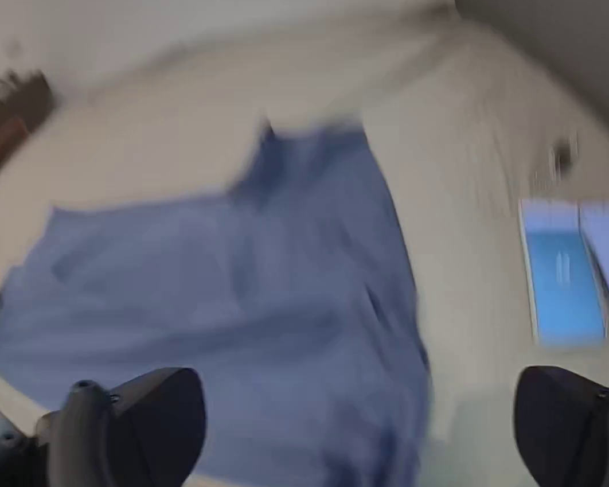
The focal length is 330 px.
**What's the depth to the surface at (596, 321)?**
About 20.8 centimetres.

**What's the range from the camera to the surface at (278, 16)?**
About 117.2 centimetres.

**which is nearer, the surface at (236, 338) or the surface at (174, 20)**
The surface at (236, 338).

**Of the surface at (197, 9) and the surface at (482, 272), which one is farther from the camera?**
The surface at (197, 9).

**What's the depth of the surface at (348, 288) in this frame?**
About 30.8 centimetres.

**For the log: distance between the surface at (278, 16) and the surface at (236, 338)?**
About 136.2 centimetres.

